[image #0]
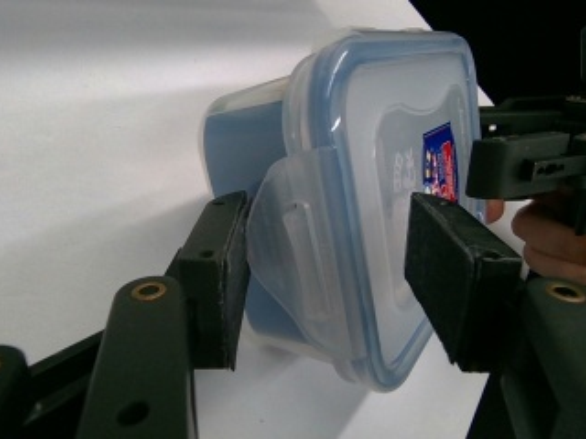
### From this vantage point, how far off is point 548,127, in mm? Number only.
204

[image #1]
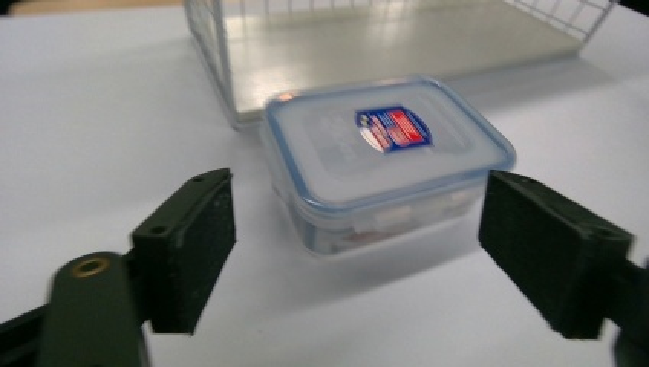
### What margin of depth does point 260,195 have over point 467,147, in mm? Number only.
32

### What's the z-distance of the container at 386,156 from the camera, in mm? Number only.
159

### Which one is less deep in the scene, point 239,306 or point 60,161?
point 239,306

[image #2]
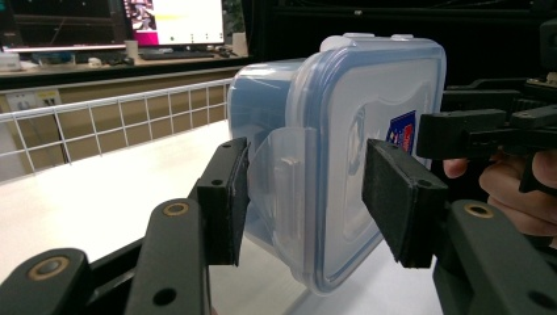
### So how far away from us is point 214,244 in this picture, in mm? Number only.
79

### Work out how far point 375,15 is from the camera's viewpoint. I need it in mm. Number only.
1132

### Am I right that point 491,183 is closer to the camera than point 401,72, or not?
no

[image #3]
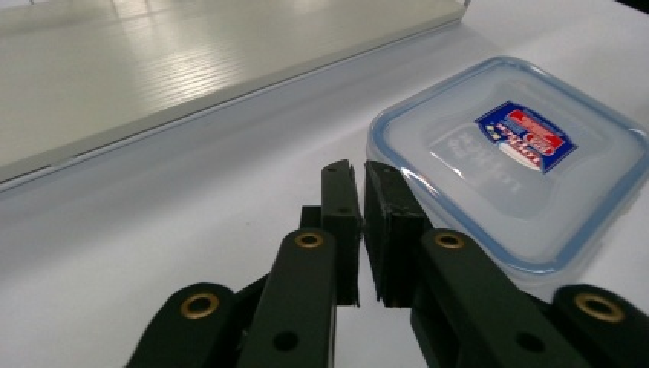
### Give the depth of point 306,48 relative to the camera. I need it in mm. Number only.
236

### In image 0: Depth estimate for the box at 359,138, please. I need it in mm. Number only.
95

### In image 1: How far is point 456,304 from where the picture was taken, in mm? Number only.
169

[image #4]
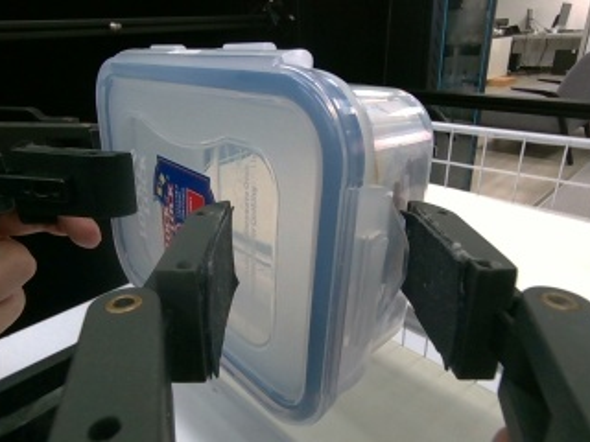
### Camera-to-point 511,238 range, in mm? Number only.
259

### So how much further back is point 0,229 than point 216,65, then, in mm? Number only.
91

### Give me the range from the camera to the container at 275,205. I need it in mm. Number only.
97

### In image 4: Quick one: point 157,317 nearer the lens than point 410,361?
yes

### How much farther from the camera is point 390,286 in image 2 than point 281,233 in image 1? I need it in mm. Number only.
201

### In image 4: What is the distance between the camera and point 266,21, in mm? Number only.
1329

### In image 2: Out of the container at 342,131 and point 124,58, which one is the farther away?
point 124,58

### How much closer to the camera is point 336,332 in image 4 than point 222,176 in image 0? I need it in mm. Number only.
31

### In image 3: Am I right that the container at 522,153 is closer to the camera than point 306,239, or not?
no

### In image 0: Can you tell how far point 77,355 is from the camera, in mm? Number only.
66

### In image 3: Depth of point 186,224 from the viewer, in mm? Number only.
160

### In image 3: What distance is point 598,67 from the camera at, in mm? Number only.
288

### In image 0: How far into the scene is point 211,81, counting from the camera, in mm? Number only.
186

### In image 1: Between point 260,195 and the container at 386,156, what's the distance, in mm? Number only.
83

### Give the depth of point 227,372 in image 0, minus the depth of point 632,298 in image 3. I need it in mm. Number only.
-36

